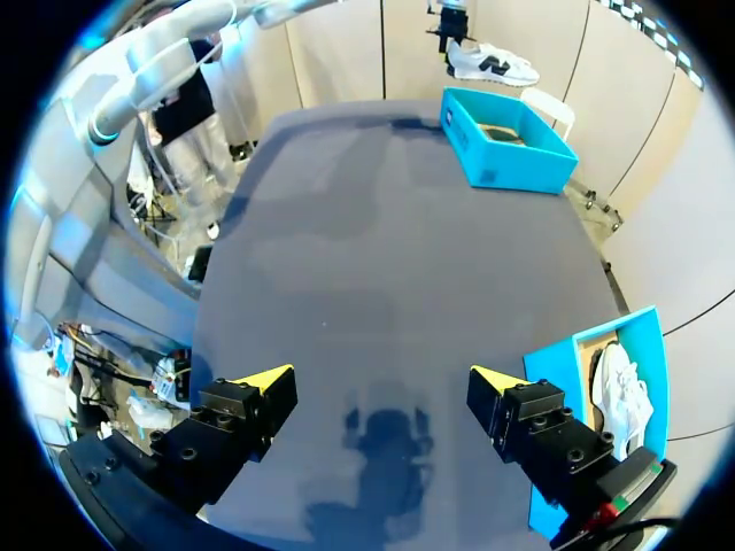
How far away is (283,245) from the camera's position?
0.477 meters

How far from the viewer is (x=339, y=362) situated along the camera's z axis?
14.71 inches

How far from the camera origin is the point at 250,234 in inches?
19.43

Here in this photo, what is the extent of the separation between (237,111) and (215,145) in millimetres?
789

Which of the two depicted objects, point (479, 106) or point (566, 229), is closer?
point (566, 229)

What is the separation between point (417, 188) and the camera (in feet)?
1.754

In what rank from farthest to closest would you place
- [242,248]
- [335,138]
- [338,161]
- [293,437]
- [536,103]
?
1. [536,103]
2. [335,138]
3. [338,161]
4. [242,248]
5. [293,437]

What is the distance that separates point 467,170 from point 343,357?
1.712 feet

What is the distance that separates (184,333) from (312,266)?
2.194 ft

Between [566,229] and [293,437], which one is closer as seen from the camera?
[293,437]

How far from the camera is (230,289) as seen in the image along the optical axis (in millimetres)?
434

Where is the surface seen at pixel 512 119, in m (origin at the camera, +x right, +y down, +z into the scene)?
(0.479, -0.600, 0.646)

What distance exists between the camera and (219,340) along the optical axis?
388 mm

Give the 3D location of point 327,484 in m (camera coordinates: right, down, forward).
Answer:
(-0.089, 0.326, 0.280)

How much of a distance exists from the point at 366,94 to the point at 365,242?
63.69 inches

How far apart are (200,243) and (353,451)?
1.825 meters

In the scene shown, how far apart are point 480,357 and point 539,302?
17.3 cm

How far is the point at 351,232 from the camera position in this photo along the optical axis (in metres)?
0.483

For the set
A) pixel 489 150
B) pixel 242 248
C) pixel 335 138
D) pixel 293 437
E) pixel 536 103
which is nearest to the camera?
pixel 293 437

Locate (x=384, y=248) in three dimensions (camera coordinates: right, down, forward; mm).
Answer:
(3, -66, 464)

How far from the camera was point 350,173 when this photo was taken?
566 millimetres

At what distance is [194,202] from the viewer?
1.180 metres

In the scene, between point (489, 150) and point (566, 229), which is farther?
point (566, 229)
